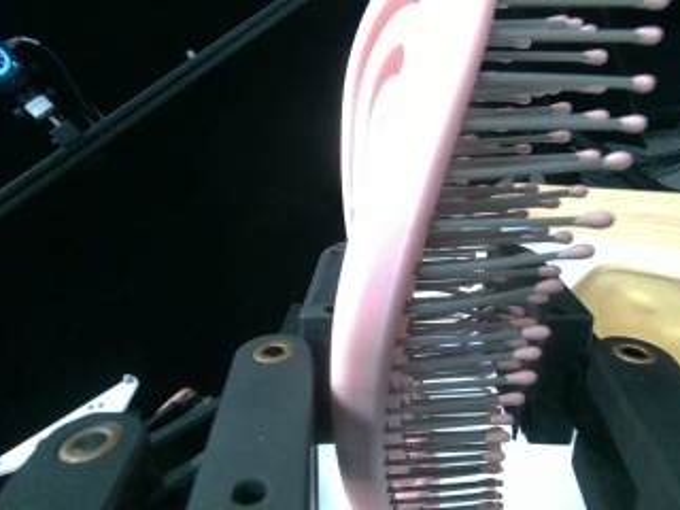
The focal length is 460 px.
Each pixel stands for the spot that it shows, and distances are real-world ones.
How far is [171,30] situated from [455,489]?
114.0 centimetres

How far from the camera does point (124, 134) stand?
3.327ft

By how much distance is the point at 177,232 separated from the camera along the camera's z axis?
1.116 metres

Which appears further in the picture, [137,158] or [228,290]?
[228,290]

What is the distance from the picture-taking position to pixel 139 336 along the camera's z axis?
44.94 inches

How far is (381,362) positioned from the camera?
0.065 meters

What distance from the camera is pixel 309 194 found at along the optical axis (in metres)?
1.222

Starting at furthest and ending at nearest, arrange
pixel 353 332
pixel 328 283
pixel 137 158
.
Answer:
1. pixel 137 158
2. pixel 328 283
3. pixel 353 332

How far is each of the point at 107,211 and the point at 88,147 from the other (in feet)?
0.453

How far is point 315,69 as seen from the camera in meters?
1.142

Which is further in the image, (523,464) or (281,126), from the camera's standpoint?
(281,126)

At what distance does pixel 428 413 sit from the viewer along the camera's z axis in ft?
0.250

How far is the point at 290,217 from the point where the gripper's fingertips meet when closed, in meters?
1.120

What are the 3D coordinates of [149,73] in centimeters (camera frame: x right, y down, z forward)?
(-40.5, -39.0, 102.4)

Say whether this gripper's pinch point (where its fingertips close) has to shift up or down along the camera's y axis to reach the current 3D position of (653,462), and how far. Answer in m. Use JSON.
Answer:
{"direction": "down", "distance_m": 0.018}

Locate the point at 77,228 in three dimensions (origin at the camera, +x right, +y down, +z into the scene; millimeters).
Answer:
(-554, -57, 1027)

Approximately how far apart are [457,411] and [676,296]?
0.217 meters

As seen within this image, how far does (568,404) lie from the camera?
0.248ft

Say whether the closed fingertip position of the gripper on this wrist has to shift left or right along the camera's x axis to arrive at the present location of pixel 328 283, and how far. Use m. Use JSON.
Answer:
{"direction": "left", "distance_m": 0.021}

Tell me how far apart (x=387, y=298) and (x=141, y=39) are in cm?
112.8

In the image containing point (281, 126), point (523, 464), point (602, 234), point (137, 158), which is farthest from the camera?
point (281, 126)

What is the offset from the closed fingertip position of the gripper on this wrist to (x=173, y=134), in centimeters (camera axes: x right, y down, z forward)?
(-38.4, -27.2, 94.2)

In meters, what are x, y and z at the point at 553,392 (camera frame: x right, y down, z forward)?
(0.037, 0.024, 0.077)

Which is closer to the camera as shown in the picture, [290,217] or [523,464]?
[523,464]

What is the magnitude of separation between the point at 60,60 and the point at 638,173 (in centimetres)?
154.2

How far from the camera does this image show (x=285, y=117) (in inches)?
45.11

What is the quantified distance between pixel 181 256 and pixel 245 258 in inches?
5.95
